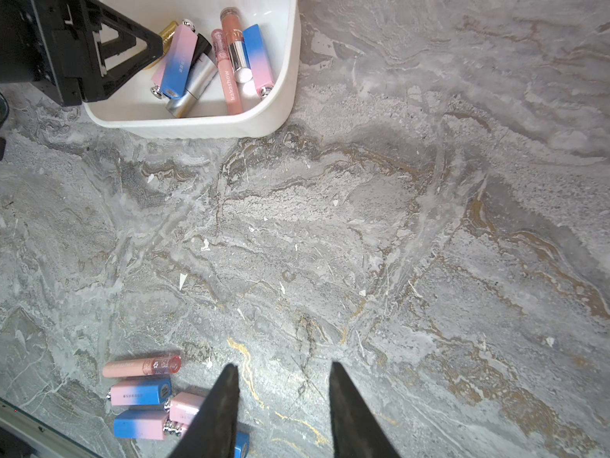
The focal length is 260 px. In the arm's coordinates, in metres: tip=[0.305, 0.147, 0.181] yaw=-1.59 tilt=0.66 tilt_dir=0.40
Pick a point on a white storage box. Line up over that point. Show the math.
White storage box: at (216, 125)
Going straight down, the gripper lands at: (340, 308)
Error right in the picture ≈ -0.104 m
Error up in the picture ≈ 0.161 m
Picture right, in the arm's axes = (cos(yaw), sin(yaw)) = (cos(-1.59), sin(-1.59)) = (-0.019, -1.000)
Picture up, in the arm's axes = (-sin(yaw), cos(yaw)) = (1.000, -0.019)
Move = error right × picture right + error up × picture up = -0.104 × (-0.019, -1.000) + 0.161 × (1.000, -0.019) = (0.163, 0.101) m
Goal = tip + move = (0.305, 0.147) + (0.163, 0.101) = (0.468, 0.248) m
Length of the move = √(0.163² + 0.101²) = 0.192 m
Lined up before the move (within 0.02 m)? 0.192 ≥ 0.02, so no
